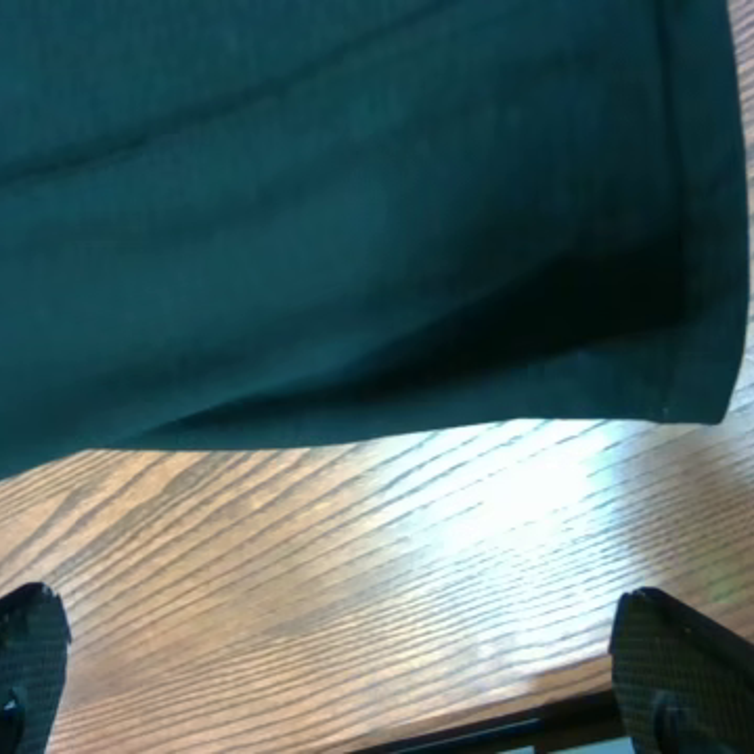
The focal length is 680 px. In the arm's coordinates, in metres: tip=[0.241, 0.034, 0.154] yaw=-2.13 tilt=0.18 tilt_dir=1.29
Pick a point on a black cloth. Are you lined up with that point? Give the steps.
Black cloth: at (126, 223)
Spot straight below the gripper: (421, 262)
Error right in the image ≈ -0.111 m
Error up in the image ≈ 0.008 m
Image right, in the arm's axes = (cos(yaw), sin(yaw)) = (cos(-2.13), sin(-2.13)) = (-0.531, -0.848)
Image up, in the arm's axes = (-sin(yaw), cos(yaw)) = (0.848, -0.531)
Move = error right · image right + error up · image up = -0.111 · (-0.531, -0.848) + 0.008 · (0.848, -0.531) = (0.066, 0.090) m
New position = tip + move = (0.241, 0.034) + (0.066, 0.090) = (0.307, 0.124) m
Distance to move = √(0.066² + 0.090²) = 0.112 m
Lined up (within 0.02 m)? 0.112 ≥ 0.02, so no
